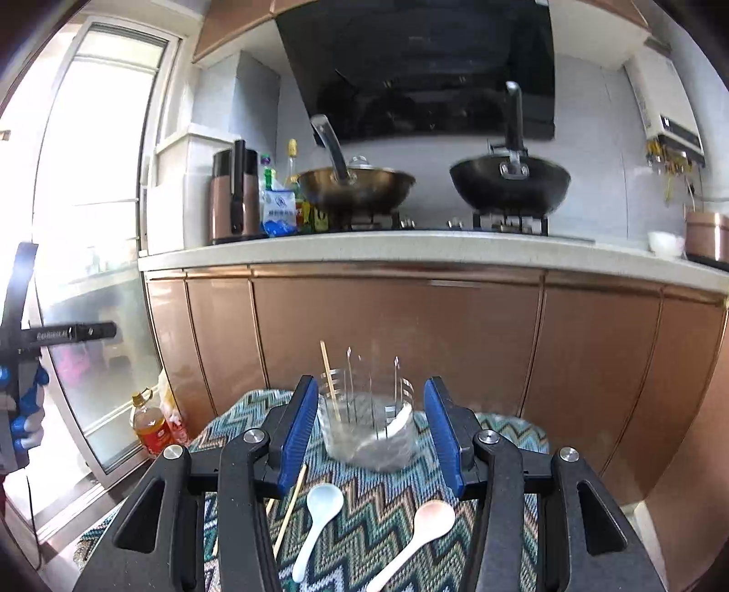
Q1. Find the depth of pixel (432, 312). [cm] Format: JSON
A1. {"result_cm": 48}

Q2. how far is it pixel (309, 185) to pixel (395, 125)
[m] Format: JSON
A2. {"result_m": 0.47}

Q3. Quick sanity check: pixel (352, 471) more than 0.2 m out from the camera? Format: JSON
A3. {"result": true}

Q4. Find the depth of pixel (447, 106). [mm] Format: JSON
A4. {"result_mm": 755}

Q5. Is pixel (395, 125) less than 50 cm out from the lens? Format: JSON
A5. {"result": false}

